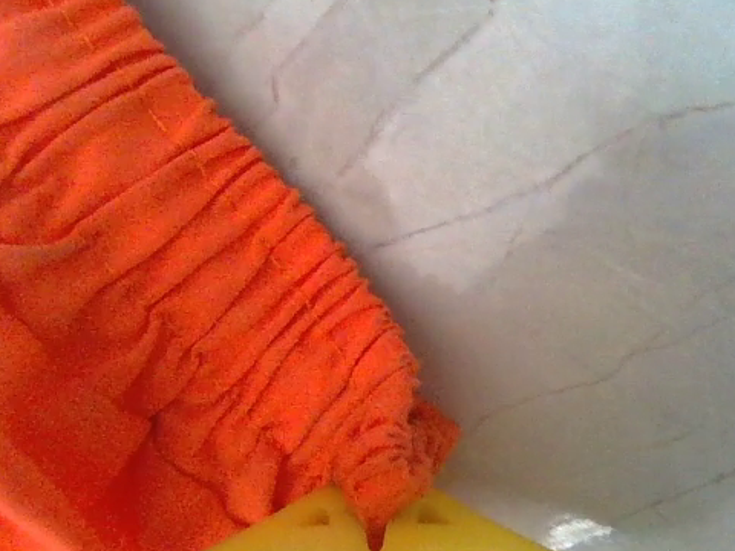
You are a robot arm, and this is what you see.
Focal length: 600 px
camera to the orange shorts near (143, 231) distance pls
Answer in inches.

Roughly 3.6 in.

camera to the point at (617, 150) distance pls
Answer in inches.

Roughly 2.7 in.

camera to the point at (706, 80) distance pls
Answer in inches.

Roughly 2.5 in.

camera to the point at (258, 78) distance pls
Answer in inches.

Roughly 3.6 in.

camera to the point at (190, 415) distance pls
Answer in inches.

Roughly 3.7 in.

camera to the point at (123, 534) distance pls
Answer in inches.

Roughly 3.9 in.

